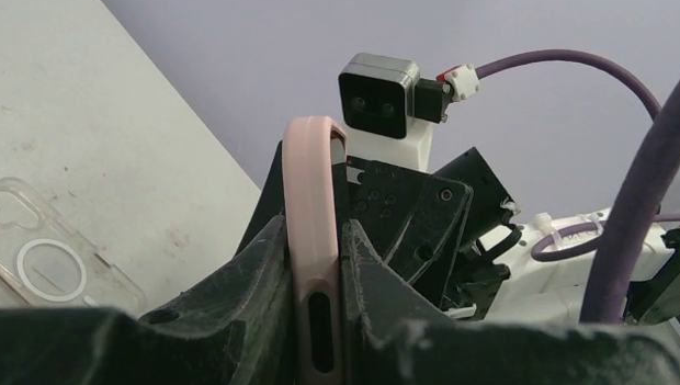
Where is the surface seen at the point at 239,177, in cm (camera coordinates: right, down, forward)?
(-15.4, -2.4, 72.6)

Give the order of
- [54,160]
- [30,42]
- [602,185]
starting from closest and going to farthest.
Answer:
1. [54,160]
2. [30,42]
3. [602,185]

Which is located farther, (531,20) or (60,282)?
(531,20)

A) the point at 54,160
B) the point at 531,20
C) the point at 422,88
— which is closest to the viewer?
the point at 422,88

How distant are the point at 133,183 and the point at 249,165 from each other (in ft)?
0.996

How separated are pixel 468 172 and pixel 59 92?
430 millimetres

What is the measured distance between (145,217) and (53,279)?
0.444 feet

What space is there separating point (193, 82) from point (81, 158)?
340mm

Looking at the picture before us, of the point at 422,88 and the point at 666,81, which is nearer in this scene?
the point at 422,88

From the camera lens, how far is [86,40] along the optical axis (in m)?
0.593

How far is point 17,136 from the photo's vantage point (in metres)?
0.410

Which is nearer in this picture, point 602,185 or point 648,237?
point 648,237

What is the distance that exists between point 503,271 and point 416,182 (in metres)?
0.168

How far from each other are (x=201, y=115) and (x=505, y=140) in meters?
0.499

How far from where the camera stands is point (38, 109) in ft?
1.480

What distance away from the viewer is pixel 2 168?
1.239 ft

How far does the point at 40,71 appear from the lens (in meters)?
0.485

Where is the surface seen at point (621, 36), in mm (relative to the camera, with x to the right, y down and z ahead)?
(426, -236, 708)

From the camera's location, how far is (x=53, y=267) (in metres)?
0.363

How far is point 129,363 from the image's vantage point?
38mm

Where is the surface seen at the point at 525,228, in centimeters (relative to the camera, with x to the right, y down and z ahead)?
(16.2, 3.1, 41.6)

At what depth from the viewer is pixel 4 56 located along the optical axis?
0.455 m

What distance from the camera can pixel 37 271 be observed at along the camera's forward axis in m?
0.349
